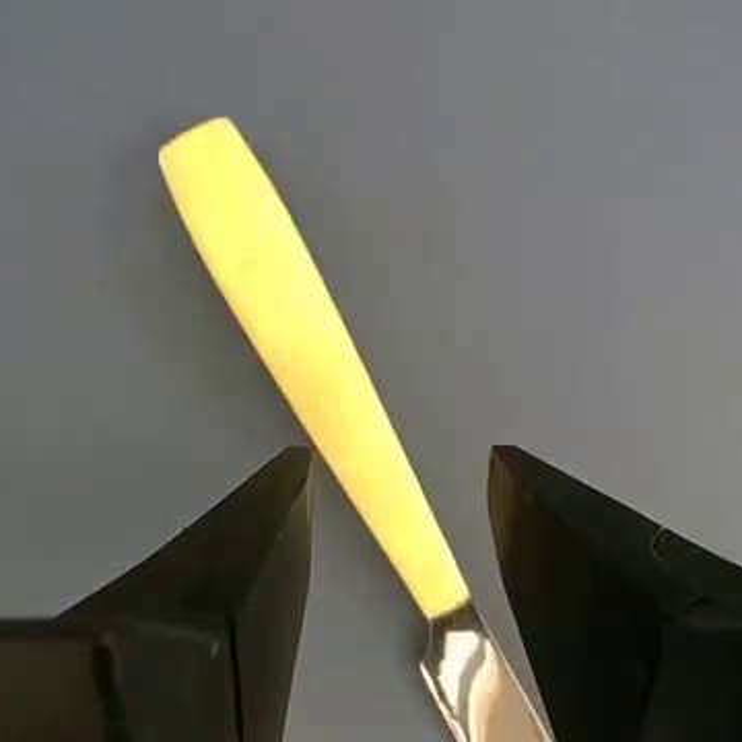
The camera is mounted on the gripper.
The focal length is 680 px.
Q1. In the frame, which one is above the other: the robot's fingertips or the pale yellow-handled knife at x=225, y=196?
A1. The pale yellow-handled knife at x=225, y=196.

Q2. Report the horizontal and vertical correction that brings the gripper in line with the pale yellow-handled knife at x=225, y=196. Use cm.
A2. 3.7 cm to the left and 4.0 cm up.

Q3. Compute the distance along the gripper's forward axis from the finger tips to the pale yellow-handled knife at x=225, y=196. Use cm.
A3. 4.6 cm.

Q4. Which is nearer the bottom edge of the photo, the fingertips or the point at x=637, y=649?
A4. The point at x=637, y=649.

